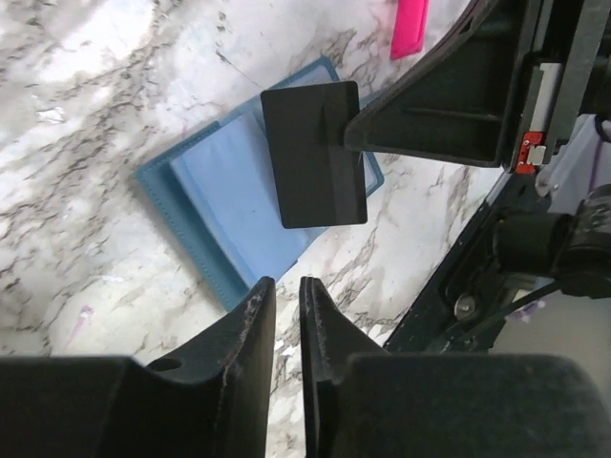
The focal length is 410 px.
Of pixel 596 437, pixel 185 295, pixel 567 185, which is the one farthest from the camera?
pixel 567 185

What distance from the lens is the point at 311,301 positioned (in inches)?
4.47

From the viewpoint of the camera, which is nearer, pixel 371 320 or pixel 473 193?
pixel 371 320

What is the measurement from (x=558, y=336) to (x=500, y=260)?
0.204m

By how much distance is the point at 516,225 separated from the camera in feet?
1.275

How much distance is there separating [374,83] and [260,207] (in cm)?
14.2

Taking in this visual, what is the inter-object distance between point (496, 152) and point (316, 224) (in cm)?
10.8

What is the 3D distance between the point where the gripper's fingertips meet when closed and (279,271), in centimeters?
11.4

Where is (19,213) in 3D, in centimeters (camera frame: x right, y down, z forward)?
(-13.7, -0.7, 19.8)

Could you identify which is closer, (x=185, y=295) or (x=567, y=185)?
(x=185, y=295)

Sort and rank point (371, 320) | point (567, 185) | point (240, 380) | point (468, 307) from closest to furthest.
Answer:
point (240, 380), point (371, 320), point (468, 307), point (567, 185)

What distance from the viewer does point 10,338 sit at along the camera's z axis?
19.9 cm

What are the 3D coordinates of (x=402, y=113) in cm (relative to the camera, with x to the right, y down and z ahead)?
(4.9, -5.8, 20.7)

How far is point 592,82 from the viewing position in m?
0.174

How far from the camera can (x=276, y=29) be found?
266mm

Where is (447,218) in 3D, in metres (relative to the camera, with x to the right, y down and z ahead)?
(0.130, -0.009, 0.378)

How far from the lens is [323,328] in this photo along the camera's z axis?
0.094 m

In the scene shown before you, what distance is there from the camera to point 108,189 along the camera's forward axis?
218 mm

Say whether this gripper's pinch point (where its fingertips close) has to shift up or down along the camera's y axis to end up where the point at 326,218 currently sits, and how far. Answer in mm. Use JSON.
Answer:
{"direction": "up", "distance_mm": 27}

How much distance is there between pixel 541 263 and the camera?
14.39 inches

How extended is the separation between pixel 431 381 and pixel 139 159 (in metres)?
0.224

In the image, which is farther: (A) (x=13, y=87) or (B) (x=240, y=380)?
(A) (x=13, y=87)

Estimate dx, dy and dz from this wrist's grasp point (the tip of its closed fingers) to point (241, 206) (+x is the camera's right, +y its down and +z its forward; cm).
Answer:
(-3.3, -3.4, 9.7)

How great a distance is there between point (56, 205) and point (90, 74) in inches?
2.68

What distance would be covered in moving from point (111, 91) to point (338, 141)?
12.3 cm

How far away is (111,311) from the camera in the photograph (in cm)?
22.4

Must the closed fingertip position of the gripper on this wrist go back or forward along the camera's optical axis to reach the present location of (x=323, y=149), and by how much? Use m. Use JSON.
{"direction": "forward", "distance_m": 0.085}
